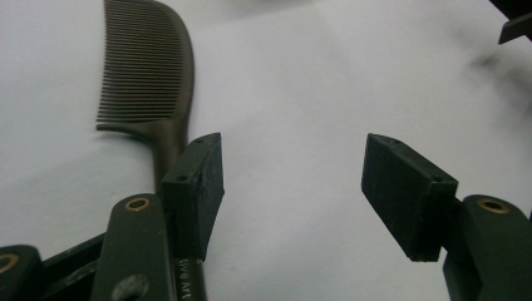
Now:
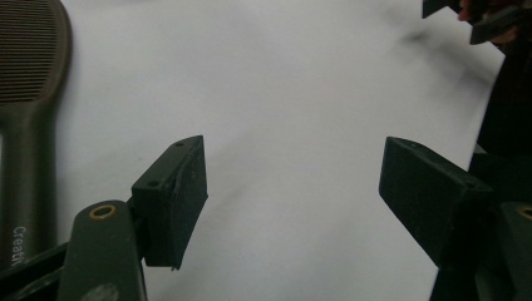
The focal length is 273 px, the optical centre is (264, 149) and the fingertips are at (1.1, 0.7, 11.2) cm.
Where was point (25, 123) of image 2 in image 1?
[169, 137]
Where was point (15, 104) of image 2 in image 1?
[160, 120]
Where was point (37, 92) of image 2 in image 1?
[172, 109]
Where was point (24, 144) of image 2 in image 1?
[171, 158]
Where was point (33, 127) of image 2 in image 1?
[174, 141]
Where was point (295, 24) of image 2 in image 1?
[373, 45]
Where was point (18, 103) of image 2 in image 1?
[161, 119]
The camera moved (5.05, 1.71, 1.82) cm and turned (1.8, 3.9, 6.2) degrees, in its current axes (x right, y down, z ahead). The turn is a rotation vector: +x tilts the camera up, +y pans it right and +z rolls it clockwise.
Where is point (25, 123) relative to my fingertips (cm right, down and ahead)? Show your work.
Same point in image 1: (169, 137)
Lens distortion: small
With the camera's turn undone = (169, 137) rotated by (-1.8, -3.9, -6.2) degrees = (147, 157)
Shift in x = 147 - 25 = 122 px
Pixels from centre = 147 - 264 = -117 px
Depth = (focal length · move right - pixels from centre · move ahead) / shift = (273 · 5.05 - (-117) · 1.82) / 122 = (1378.65 - (-212.94)) / 122 = 1591.59 / 122 = 13.0 cm
Right of the camera = (x - centre x) · depth / focal length = (25 - 264) · 13.0 / 273 = -11.4 cm
Down from the camera = (y - centre y) · depth / focal length = (123 - 149) · 13.0 / 273 = -1.2 cm
Offset = (right, down, depth) - fingertips = (-11.4, -1.2, 13.0) - (1.1, 0.7, 11.2) = (-12.5, -1.9, 1.8) cm
Between the fingers? no
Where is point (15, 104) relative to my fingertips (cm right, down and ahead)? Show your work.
Same point in image 1: (160, 120)
Lens distortion: small
With the camera's turn undone = (160, 120) rotated by (-1.8, -3.9, -6.2) degrees = (136, 141)
Shift in x = 136 - 15 = 121 px
Pixels from centre = 136 - 264 = -128 px
Depth = (focal length · move right - pixels from centre · move ahead) / shift = (273 · 5.05 - (-128) · 1.82) / 121 = (1378.65 - (-232.96)) / 121 = 1611.61 / 121 = 13.3 cm
Right of the camera ≈ -12.3 cm
Down from the camera ≈ -2.2 cm
Offset = (right, down, depth) - fingertips = (-12.3, -2.2, 13.3) - (1.1, 0.7, 11.2) = (-13.4, -2.9, 2.1) cm
Between the fingers? no
